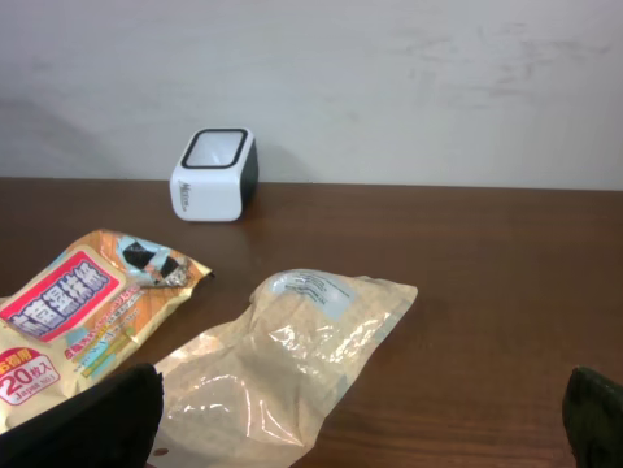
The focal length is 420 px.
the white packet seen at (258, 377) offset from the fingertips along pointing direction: 132 millimeters
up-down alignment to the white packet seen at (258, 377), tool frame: down by 123 millimeters
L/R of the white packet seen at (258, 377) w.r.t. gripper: left
